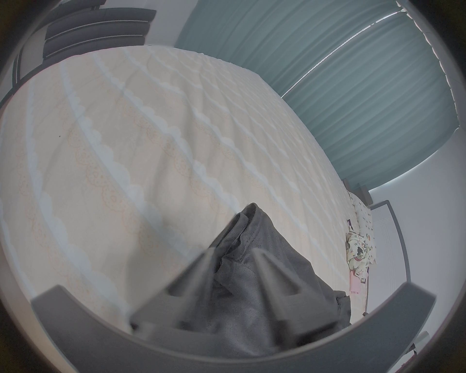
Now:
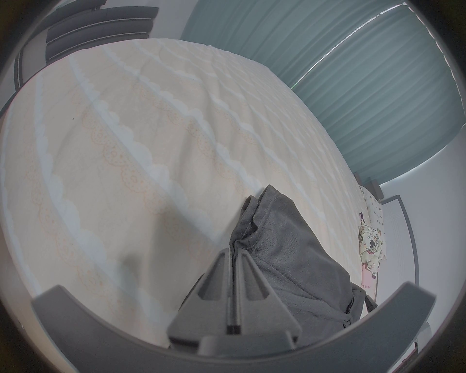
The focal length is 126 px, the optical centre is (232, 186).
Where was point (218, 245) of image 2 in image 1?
[191, 260]
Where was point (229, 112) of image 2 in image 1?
[210, 126]
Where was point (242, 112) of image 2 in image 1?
[224, 126]
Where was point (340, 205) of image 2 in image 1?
[325, 214]
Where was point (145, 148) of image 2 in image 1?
[124, 168]
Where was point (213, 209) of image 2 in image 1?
[186, 227]
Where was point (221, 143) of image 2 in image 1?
[199, 160]
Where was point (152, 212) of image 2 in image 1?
[129, 230]
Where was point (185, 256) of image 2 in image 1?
[159, 270]
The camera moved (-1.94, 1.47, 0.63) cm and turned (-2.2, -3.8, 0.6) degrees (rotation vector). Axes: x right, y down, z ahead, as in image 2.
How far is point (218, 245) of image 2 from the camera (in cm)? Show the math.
Same point in image 1: (191, 260)
Lens distortion: too large to triangulate
Depth by eye ≈ 10.5 cm
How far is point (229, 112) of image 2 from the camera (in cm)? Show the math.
Same point in image 1: (210, 126)
Lens distortion: too large to triangulate
Depth by eye ≈ 18.7 cm
